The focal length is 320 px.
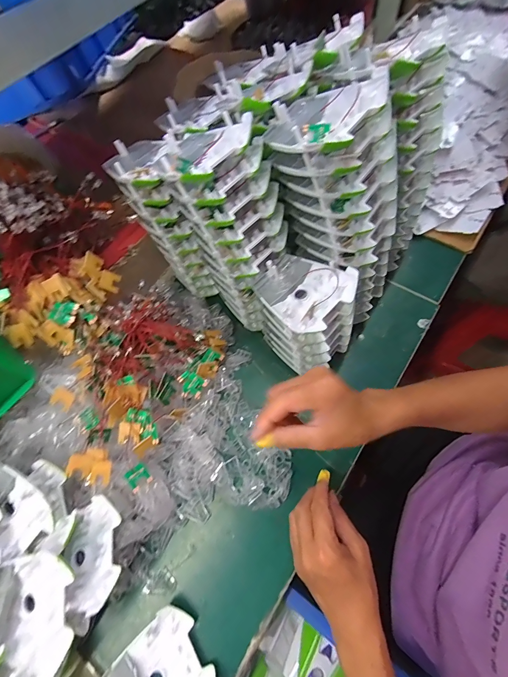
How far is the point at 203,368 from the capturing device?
430 mm

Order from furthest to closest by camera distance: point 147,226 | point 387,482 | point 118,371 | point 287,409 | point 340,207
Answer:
point 387,482 → point 147,226 → point 118,371 → point 340,207 → point 287,409

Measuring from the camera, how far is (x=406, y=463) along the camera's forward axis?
1.680 ft

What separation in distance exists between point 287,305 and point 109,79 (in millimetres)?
715

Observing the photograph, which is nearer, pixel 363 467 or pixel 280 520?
pixel 280 520

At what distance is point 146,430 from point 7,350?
0.193m

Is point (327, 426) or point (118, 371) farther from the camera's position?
point (118, 371)

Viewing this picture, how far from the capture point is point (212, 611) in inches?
14.34

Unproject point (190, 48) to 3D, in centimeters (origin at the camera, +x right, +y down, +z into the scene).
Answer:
(-16.8, -76.2, 83.3)

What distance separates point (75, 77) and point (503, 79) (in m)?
0.968

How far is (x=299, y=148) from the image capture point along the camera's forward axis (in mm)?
287

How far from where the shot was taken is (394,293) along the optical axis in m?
0.524

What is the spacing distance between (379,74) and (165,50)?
73.6cm

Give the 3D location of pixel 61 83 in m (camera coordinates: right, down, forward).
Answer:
(-0.378, -0.501, 0.622)

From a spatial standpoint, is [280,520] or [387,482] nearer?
[280,520]

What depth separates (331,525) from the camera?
1.055 feet

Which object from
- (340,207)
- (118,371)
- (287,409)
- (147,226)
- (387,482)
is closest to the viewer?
(287,409)

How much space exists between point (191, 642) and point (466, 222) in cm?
71.9

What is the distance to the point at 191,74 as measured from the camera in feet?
1.959

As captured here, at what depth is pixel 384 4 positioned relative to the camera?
81.5cm

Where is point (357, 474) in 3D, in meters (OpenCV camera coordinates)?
(0.180, 0.236, 0.550)

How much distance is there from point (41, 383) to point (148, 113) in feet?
2.271

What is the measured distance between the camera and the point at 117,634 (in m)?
0.359
